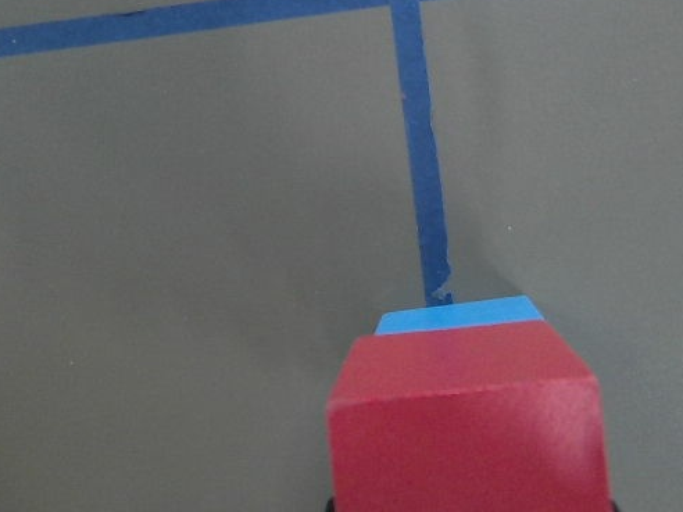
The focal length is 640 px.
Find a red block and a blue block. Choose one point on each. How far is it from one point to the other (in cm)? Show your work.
Red block: pixel (471, 418), depth ≈ 12.5 cm
Blue block: pixel (511, 310), depth ≈ 19.0 cm
Difference across the image ≈ 1.8 cm
Depth difference = 19.0 − 12.5 = 6.5 cm
Distance = √(difference across the image² + depth difference²) = √(1.8² + 6.5²) = 6.7 cm
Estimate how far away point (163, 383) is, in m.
0.221
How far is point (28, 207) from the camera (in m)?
0.221
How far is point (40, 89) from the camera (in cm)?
22.1
